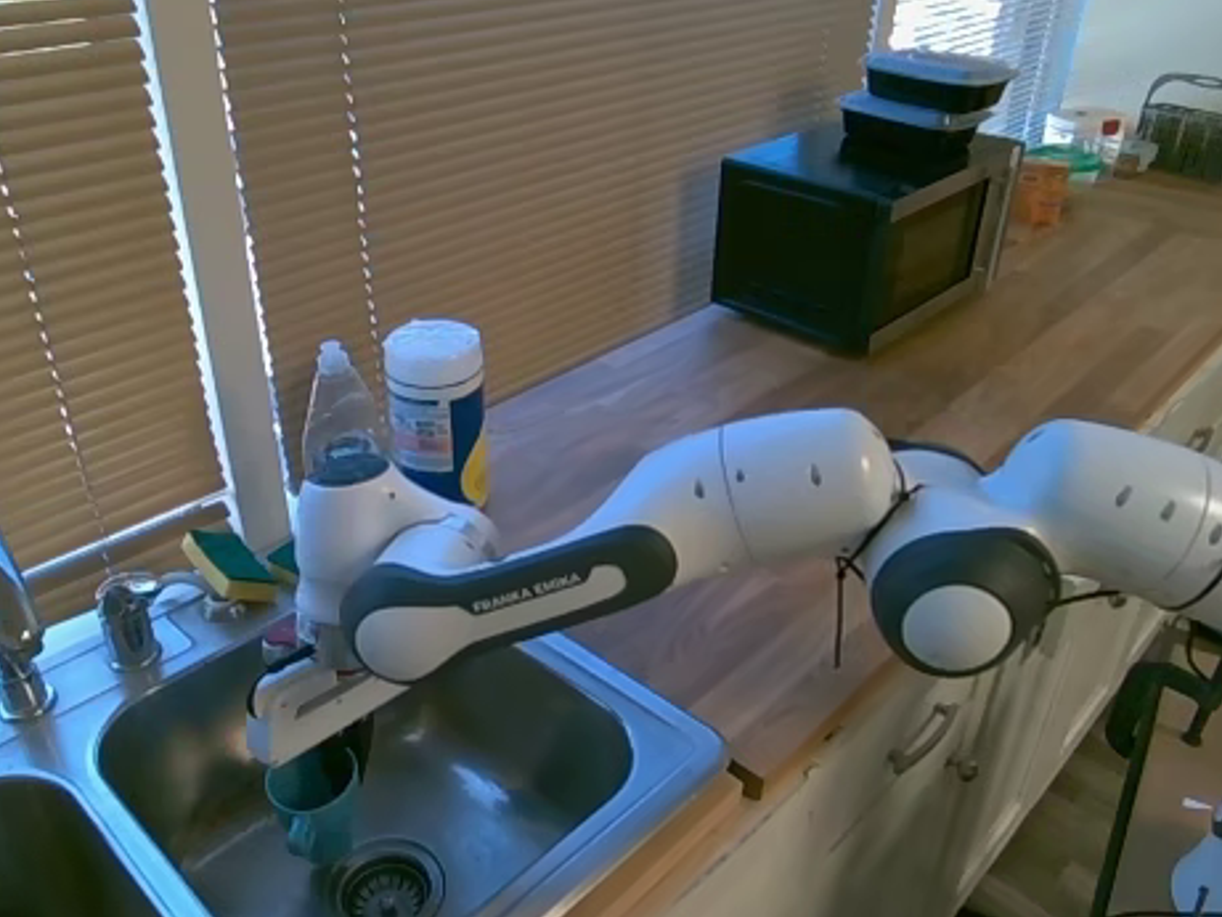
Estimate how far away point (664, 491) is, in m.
0.765
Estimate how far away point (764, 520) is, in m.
0.756
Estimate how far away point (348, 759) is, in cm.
99.4
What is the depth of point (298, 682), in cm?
89.8
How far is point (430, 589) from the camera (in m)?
0.774
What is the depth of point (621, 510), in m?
0.765
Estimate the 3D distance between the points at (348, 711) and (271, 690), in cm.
9.4
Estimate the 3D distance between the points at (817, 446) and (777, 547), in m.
0.080
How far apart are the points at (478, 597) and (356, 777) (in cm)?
34.5
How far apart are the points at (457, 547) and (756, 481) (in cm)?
24.1
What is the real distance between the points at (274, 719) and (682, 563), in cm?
37.4
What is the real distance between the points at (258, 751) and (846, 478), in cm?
53.5
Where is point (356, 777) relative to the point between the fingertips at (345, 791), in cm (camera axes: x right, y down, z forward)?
1.2, -1.6, -1.1
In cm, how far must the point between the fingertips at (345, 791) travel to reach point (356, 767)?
3.5
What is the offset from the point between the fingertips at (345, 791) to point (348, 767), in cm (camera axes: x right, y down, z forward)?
0.7, -3.1, -2.6
